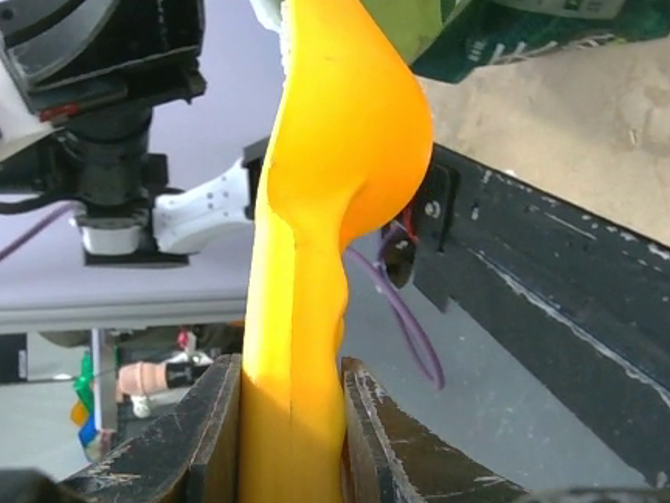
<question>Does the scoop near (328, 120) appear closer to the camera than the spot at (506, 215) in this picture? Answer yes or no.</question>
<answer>Yes.</answer>
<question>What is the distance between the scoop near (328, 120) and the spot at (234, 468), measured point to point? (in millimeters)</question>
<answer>My estimate is 91 millimeters.</answer>
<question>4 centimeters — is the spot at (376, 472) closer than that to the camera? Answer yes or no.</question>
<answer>No.</answer>
